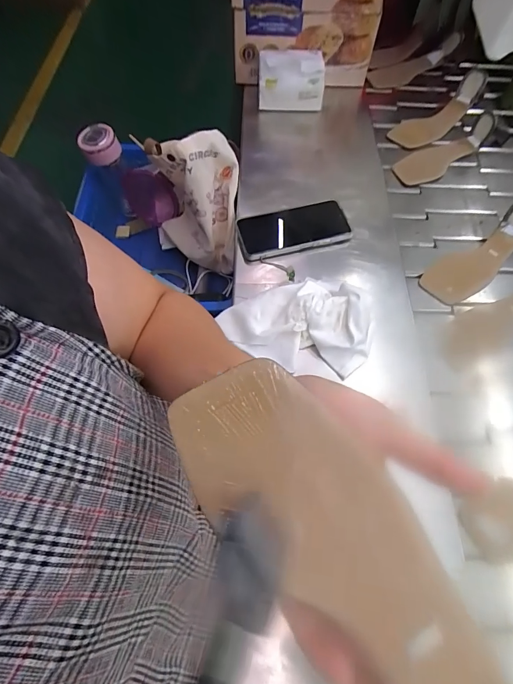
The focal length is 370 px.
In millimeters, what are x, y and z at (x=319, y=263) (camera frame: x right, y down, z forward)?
(94, -117, 553)

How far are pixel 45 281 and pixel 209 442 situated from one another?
123 mm

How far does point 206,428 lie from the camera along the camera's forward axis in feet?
0.588

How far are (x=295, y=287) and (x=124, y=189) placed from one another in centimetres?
52.7

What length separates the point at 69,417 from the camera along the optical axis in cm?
19.4

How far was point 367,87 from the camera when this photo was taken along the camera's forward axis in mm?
842

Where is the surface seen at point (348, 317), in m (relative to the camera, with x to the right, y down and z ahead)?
(0.113, -0.030, 0.455)

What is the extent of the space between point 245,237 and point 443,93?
0.682 metres

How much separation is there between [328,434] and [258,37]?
31.25 inches

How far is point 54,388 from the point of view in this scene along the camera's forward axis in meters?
0.192

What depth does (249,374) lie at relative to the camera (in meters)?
0.185

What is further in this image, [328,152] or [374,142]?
[374,142]

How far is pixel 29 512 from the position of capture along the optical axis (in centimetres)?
16.8

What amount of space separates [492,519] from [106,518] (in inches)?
16.91

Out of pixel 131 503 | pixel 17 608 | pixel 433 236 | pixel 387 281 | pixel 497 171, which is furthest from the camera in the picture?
pixel 497 171

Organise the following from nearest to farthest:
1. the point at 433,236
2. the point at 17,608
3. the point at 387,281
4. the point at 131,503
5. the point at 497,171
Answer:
the point at 17,608 < the point at 131,503 < the point at 387,281 < the point at 433,236 < the point at 497,171

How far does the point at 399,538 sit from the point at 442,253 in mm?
569

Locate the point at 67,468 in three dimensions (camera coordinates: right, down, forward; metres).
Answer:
(-0.094, 0.063, 0.183)

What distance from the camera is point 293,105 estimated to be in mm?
701

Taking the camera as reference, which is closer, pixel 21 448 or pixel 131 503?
pixel 21 448

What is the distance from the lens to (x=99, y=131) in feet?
2.093

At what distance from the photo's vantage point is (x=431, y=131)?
0.774 metres

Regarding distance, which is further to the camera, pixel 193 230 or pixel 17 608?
pixel 193 230
